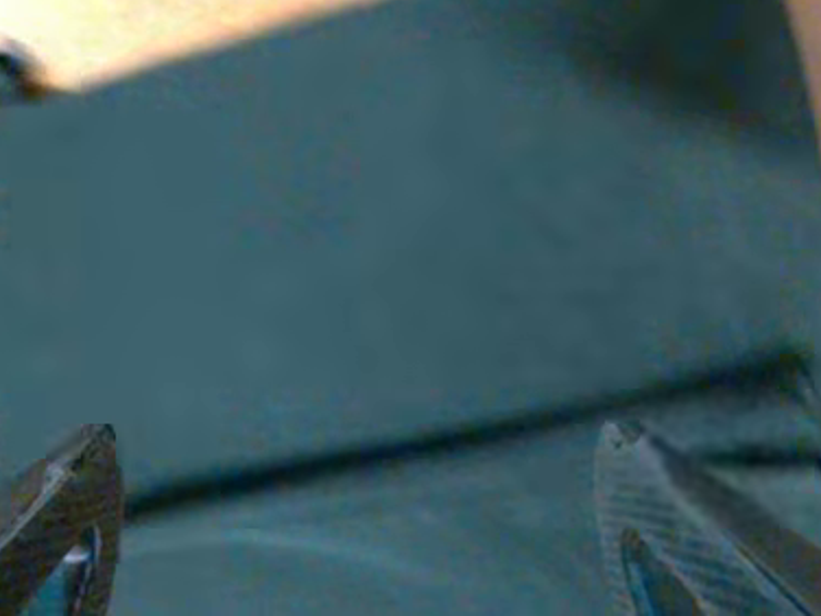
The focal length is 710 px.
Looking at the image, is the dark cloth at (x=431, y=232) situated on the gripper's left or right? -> Right.
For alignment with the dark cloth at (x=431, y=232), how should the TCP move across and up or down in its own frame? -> 2.8 centimeters right, then 4.3 centimeters down.
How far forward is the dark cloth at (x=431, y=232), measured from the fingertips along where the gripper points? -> Approximately 16.7 centimeters.
